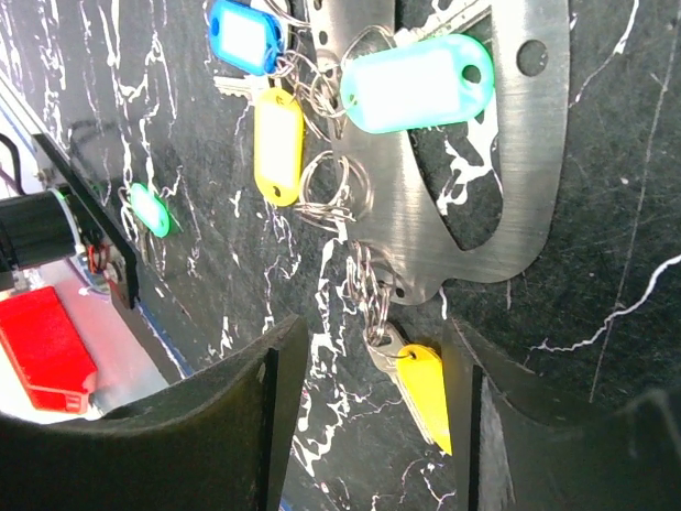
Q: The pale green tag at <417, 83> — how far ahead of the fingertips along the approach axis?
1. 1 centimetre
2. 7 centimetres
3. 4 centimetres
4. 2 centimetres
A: 3
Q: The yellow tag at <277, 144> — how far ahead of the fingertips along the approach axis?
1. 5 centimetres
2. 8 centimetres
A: 2
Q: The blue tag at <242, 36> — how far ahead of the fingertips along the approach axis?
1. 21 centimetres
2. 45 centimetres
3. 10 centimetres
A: 3
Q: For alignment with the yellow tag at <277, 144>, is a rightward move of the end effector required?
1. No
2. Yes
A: 1
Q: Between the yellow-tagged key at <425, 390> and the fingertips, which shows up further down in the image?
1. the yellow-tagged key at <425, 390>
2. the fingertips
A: 1
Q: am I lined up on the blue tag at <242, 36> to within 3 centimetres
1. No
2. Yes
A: 1
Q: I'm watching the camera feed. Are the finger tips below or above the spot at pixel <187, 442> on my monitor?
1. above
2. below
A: 1
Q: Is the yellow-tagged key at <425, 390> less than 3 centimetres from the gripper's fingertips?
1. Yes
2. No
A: 2
